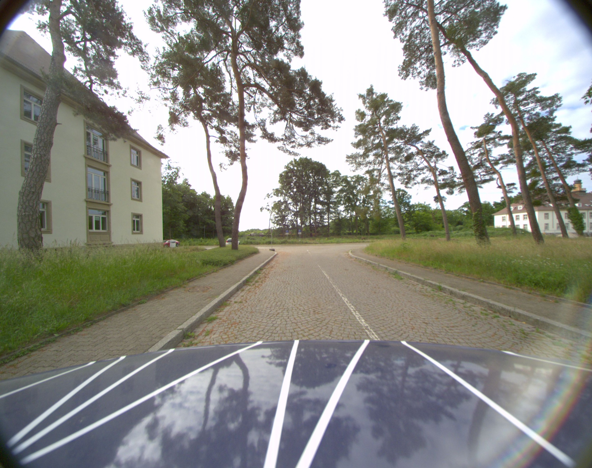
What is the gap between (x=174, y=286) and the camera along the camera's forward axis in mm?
6145

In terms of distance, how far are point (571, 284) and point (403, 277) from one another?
4013 millimetres

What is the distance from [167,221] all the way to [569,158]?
78.0m

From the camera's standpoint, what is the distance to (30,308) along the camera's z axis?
352 centimetres

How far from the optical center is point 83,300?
4266mm

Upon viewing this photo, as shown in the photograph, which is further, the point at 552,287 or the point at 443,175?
the point at 443,175

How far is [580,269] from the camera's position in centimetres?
580

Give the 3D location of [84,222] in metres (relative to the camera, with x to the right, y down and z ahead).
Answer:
(-16.86, -1.07, 16.49)

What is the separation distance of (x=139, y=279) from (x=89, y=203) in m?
17.3

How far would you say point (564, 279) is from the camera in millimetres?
5040

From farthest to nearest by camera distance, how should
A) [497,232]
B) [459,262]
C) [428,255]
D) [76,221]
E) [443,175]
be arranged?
[497,232] > [443,175] > [76,221] > [428,255] > [459,262]

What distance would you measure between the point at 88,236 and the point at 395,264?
22826 mm

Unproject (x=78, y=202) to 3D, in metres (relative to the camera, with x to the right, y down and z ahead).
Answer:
(-16.88, -2.63, 16.05)

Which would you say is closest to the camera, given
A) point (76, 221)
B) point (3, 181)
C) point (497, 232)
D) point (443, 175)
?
point (3, 181)

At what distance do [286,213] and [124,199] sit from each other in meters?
55.5

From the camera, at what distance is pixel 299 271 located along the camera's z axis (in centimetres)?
1002

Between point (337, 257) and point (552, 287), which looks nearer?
point (552, 287)

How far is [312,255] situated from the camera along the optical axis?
18.0 meters

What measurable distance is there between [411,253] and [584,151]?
4172 centimetres

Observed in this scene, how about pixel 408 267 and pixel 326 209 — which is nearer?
pixel 408 267

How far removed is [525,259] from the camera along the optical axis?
6795 mm

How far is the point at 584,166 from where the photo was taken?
105ft

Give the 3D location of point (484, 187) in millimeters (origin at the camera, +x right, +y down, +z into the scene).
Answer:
(33558, -8757, 37216)
